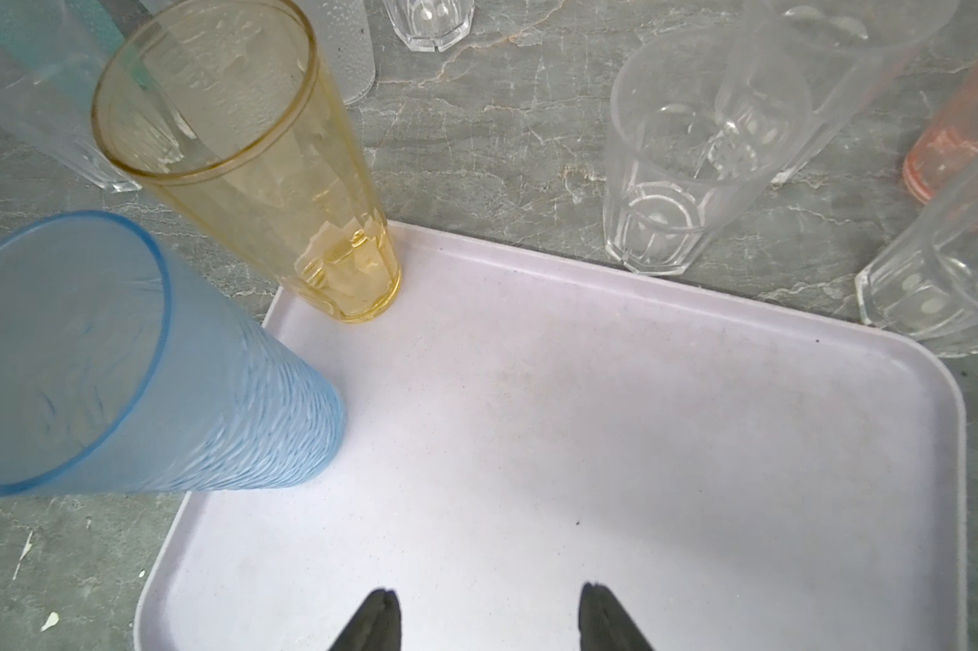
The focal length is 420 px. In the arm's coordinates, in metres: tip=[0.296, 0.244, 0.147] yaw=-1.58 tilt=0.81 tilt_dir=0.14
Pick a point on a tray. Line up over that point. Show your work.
Tray: pixel (699, 449)
Spot straight below the gripper: (520, 557)
Error right in the picture ~ 0.098 m
Error up in the picture ~ 0.051 m
Picture right, in the arm's axes = (cos(yaw), sin(yaw)) = (cos(-1.58), sin(-1.58)) = (-0.009, -1.000)
Picture up, in the arm's axes = (-sin(yaw), cos(yaw)) = (1.000, -0.009)
Move = error right * picture right + error up * picture up = 0.098 * (-0.009, -1.000) + 0.051 * (1.000, -0.009) = (0.050, -0.098) m
New position = tip + move = (0.296, 0.244) + (0.050, -0.098) = (0.346, 0.146) m
Distance to move = sqrt(0.050**2 + (-0.098)**2) = 0.110 m
Lined up already (within 0.02 m)? 0.110 >= 0.02, so no
